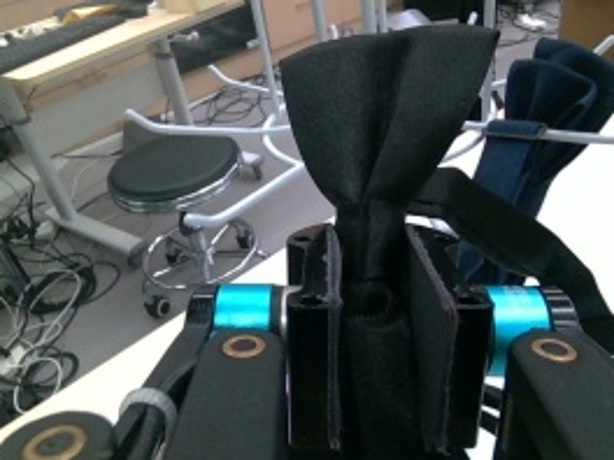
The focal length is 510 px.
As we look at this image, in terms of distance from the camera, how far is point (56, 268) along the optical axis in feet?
5.364

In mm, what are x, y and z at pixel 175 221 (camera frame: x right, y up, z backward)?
(-453, 27, -1759)

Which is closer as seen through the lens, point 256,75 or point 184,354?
point 184,354

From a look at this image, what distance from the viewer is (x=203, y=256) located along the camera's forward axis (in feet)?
4.453

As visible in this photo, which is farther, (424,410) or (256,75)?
(256,75)

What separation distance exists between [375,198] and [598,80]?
135 millimetres

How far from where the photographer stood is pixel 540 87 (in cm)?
18.9

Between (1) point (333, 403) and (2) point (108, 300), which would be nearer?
(1) point (333, 403)

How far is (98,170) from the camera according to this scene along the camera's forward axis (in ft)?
7.260

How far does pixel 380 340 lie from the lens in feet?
0.281

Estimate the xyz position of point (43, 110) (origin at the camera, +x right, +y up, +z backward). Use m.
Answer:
(-0.828, 0.376, -1.610)

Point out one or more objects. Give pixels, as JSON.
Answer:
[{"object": "black bow tie", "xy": [382, 198]}, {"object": "dark blue bow tie", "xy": [554, 105]}]

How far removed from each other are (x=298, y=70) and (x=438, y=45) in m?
0.025

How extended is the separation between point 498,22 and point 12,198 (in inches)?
108.98

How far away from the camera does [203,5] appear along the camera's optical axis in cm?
145.6

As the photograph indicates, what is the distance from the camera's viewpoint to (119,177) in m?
1.167

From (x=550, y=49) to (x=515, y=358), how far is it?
0.544ft

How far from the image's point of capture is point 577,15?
206.6 centimetres
